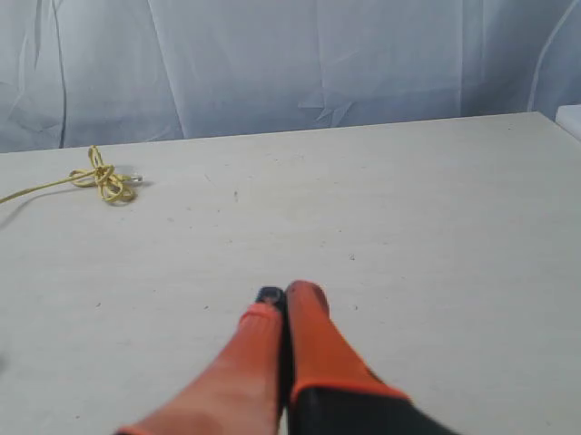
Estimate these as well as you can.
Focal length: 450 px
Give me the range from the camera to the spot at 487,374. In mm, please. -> The camera is 305 mm from the spot at 487,374.
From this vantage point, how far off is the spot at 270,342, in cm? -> 8.7 cm or so.
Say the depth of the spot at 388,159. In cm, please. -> That's 58.2 cm.
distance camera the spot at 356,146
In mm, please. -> Somewhere near 624 mm.
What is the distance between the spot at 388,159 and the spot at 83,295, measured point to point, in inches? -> 15.2 in
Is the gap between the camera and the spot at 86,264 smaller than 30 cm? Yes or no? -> no
